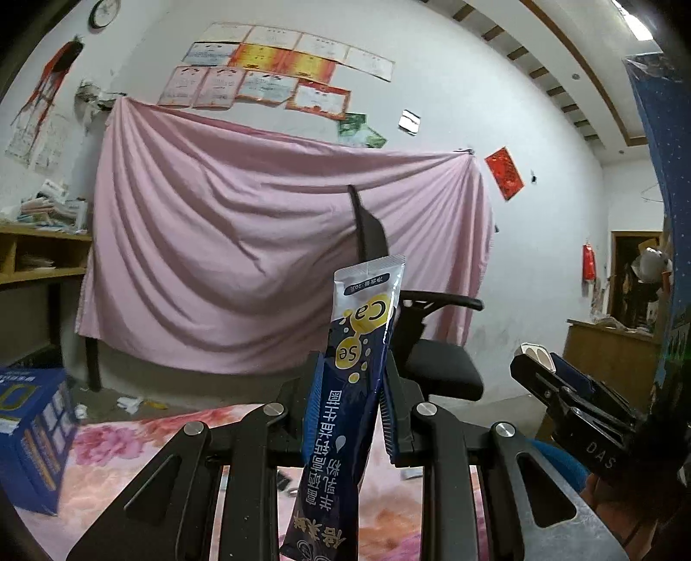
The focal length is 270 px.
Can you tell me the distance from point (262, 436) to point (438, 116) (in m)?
1.685

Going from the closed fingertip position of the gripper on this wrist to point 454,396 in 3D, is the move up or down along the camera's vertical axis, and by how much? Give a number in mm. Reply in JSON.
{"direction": "down", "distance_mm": 244}

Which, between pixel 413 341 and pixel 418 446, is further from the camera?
pixel 413 341

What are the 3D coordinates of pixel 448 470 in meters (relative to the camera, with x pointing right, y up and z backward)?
(0.024, -0.042, -0.049)

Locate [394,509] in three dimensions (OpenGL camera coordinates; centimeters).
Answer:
(4.6, -21.2, -19.0)

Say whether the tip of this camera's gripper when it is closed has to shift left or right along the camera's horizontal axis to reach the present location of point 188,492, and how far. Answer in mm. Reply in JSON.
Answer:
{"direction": "left", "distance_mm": 37}

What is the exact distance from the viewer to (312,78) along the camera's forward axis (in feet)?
3.298

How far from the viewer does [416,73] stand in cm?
117.2

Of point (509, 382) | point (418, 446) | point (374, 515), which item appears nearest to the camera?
point (418, 446)

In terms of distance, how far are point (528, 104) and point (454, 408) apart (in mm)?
2658

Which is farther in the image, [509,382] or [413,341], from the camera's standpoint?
[509,382]

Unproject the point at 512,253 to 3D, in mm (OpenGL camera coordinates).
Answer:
(1116, 252, -1522)

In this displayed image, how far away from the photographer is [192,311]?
2.936 feet

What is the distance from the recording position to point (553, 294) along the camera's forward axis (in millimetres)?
1765

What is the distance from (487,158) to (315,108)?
1.120 meters

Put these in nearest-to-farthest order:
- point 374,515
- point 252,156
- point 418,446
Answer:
point 418,446 → point 374,515 → point 252,156

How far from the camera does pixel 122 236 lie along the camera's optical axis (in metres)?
0.745

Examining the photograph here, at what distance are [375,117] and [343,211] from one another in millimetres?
575

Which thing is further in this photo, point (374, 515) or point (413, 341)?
point (413, 341)

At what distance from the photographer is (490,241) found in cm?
122.0

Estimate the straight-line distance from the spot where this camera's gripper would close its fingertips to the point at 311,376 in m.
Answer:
0.040

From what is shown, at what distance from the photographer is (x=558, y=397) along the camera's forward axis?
106 millimetres

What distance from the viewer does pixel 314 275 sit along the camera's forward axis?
1054 mm

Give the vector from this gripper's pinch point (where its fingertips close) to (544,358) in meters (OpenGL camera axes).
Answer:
(0.136, -0.012, -0.011)

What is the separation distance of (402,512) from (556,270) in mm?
2389

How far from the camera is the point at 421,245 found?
1.236 metres

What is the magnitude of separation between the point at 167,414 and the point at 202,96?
4.772 ft
